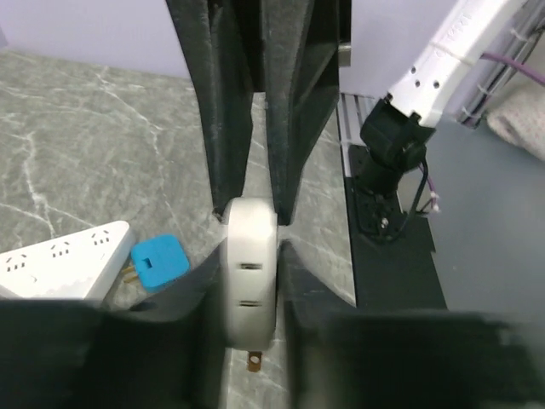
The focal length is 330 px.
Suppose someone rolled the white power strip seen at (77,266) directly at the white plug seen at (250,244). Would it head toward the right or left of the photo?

right

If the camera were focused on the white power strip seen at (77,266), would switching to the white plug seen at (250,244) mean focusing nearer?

yes

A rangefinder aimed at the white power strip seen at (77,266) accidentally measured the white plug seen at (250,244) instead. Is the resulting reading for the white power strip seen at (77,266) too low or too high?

too low

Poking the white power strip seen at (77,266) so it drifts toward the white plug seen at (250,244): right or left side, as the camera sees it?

left

